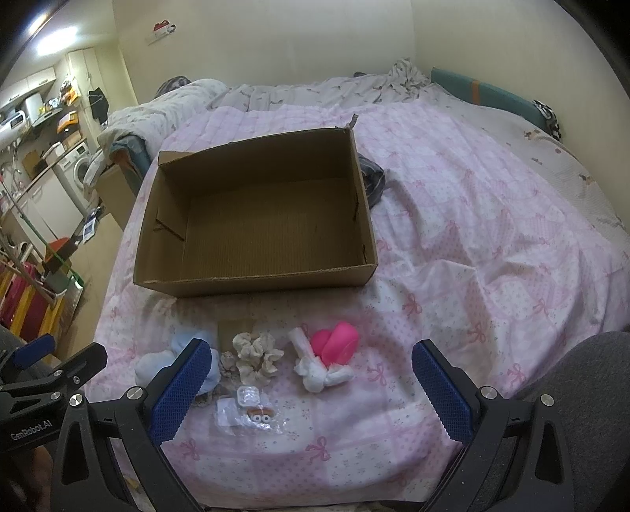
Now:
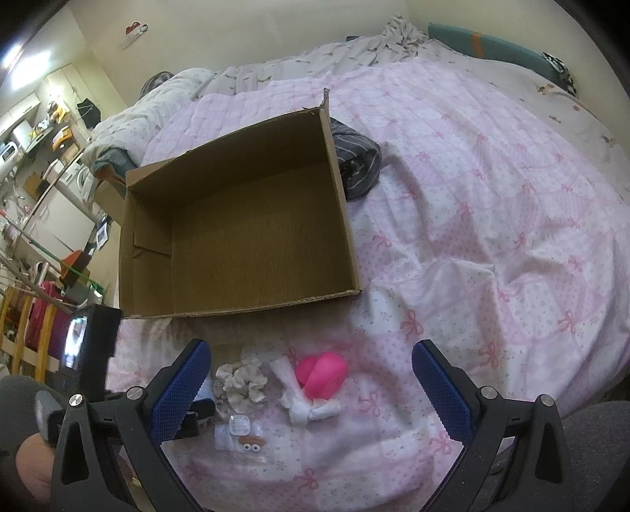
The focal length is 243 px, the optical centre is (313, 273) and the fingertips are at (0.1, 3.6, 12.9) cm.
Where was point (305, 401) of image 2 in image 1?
[321, 366]
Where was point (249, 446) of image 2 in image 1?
[260, 417]
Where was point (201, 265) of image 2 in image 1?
[215, 250]
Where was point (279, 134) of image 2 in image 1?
[300, 147]
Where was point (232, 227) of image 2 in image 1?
[250, 220]
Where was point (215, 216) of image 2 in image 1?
[235, 208]
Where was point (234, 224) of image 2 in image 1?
[253, 217]
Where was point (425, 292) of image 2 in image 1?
[422, 283]
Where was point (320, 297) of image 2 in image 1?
[345, 268]
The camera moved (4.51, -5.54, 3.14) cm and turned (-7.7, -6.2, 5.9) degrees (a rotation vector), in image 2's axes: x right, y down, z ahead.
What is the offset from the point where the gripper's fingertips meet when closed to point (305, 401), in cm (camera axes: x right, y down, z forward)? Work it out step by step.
Same point in image 1: (321, 366)
Lens distortion: too large to triangulate
Depth ≈ 18.8 cm
Right of the camera ≈ -0.7 cm
Down from the camera ≈ 11.0 cm
From the fingertips = (right, down, depth) - fingertips = (-0.7, 11.0, 18.8) - (0.1, 3.6, 12.9) = (-0.8, 7.4, 5.9) cm
Would closing now pinch that exact spot? no
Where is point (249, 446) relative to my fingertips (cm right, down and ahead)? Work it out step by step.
Same point in image 1: (260, 417)
Lens distortion: too large to triangulate
Depth ≈ 18.4 cm
Right of the camera ≈ -6.1 cm
Down from the camera ≈ 16.7 cm
From the fingertips = (right, down, depth) - fingertips = (-6.1, 16.7, 18.4) - (0.1, 3.6, 12.9) = (-6.2, 13.1, 5.5) cm
Would closing now pinch that exact spot? no
